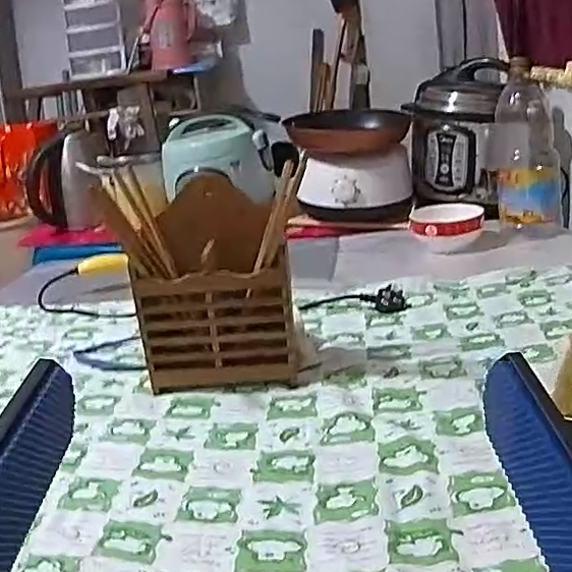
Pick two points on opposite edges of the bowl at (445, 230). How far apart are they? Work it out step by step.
Real size ~ 11.6 cm
Edge pixels: (409, 227), (482, 227)
Apparent size = 482 - 409 = 73 px
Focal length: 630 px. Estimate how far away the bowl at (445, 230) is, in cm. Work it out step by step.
Depth = focal length * real size / apparent size = 630 * 11.6 / 73 = 100.1 cm
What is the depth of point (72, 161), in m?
1.323
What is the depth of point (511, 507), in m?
0.353
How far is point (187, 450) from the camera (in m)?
0.473
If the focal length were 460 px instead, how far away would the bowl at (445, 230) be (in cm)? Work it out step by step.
Depth = focal length * real size / apparent size = 460 * 11.6 / 73 = 73.1 cm
